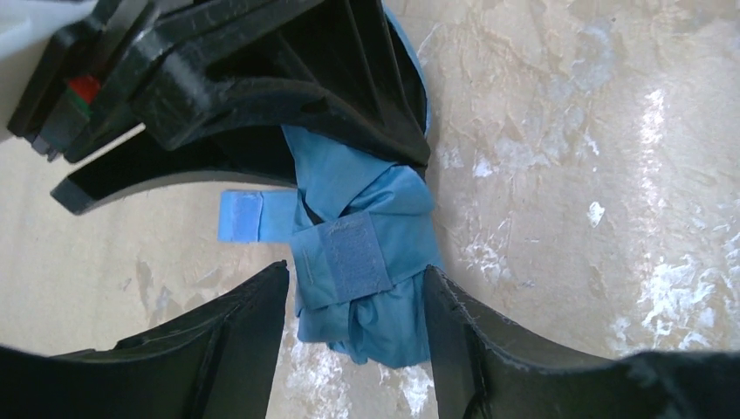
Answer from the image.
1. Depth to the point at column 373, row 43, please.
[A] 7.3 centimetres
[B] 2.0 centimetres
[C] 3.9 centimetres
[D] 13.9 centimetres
D
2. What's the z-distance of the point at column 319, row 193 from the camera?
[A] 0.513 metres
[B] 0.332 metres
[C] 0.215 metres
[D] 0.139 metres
D
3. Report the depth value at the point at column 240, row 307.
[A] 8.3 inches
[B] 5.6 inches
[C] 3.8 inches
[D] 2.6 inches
C
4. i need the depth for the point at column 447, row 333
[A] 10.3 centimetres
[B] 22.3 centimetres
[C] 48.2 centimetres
A
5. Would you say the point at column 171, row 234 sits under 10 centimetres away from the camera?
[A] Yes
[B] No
B
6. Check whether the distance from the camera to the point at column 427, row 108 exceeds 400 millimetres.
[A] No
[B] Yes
A
